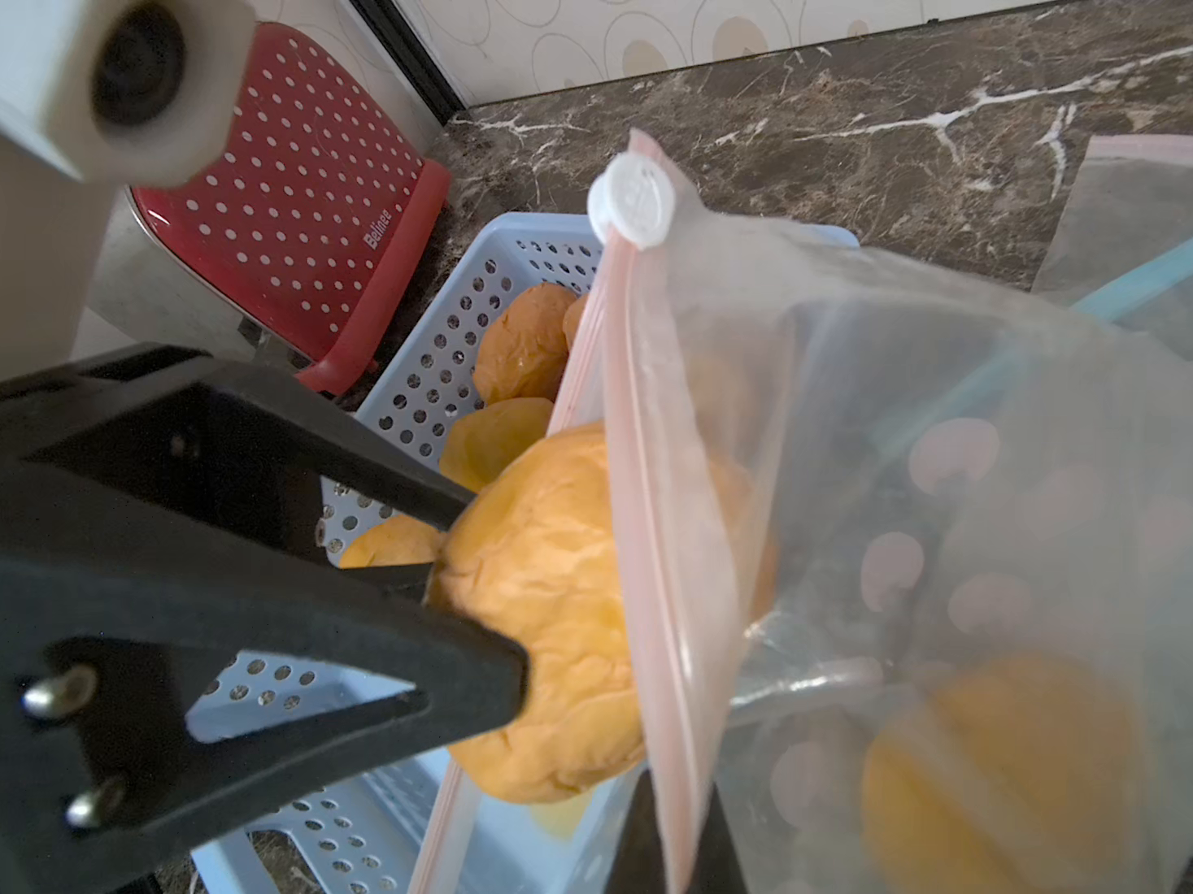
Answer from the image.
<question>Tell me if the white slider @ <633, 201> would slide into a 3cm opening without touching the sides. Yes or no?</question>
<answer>Yes.</answer>
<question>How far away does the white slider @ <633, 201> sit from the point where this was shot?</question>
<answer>9.6cm.</answer>
